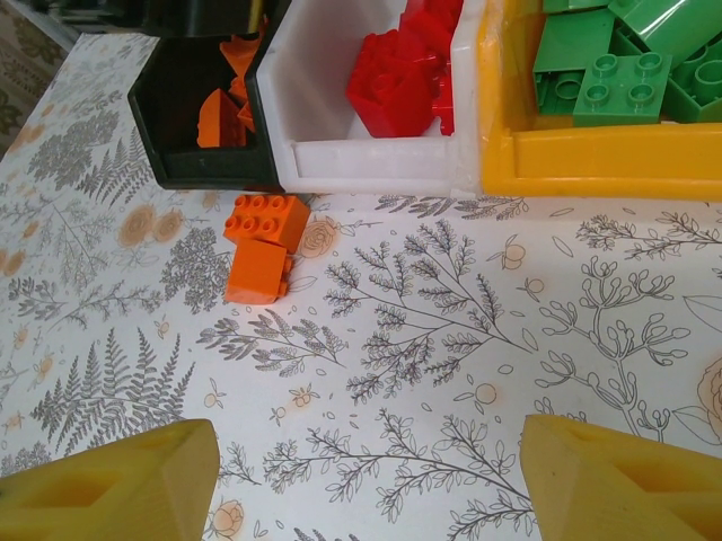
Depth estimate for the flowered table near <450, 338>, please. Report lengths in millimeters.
About 212 mm
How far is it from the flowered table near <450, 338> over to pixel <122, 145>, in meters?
About 0.401 m
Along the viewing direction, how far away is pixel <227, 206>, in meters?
About 0.328 m
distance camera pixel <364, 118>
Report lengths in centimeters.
About 26.3 cm
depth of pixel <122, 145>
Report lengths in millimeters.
About 443 mm
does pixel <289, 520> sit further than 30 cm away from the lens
No
